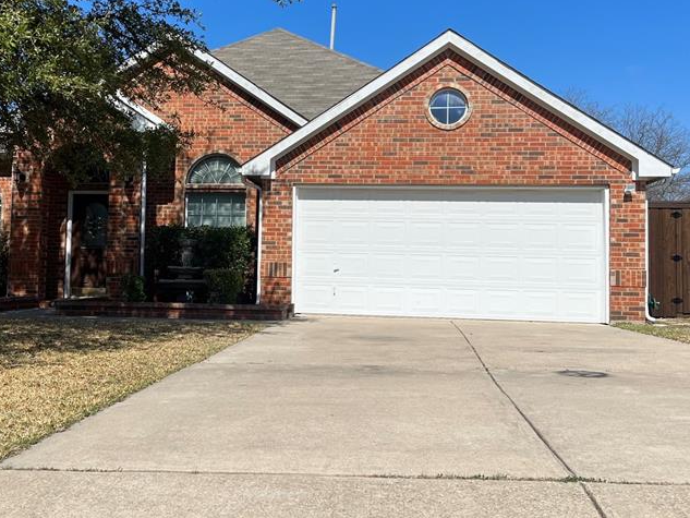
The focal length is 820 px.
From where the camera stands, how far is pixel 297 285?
14674mm

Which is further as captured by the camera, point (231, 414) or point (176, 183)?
point (176, 183)

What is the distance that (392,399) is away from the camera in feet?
21.4

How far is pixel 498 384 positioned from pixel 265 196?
8.00 meters

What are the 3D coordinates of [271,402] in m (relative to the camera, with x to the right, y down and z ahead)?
(-0.57, 1.10, 6.36)

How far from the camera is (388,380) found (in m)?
7.52

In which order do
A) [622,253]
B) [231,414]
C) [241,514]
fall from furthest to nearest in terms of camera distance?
[622,253] > [231,414] > [241,514]

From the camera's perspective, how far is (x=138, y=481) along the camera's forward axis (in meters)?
4.23

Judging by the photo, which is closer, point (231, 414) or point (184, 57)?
point (231, 414)

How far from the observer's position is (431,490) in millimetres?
4186

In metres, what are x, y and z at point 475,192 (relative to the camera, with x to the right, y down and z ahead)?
(2.26, -1.17, 14.48)

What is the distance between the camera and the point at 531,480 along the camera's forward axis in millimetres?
4374

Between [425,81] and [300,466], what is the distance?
10.9 metres

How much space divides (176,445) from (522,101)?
35.7ft

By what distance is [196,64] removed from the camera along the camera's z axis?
1121 cm

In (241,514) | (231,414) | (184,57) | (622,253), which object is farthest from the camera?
(622,253)

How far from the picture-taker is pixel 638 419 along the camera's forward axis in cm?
598

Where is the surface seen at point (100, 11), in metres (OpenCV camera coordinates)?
(-3.14, -3.18, 10.16)

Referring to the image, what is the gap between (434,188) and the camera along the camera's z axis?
1448 cm

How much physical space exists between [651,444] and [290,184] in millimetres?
10014

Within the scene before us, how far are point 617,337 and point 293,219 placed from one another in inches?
224

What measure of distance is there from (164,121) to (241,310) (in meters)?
4.11

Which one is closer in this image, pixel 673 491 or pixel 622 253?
pixel 673 491
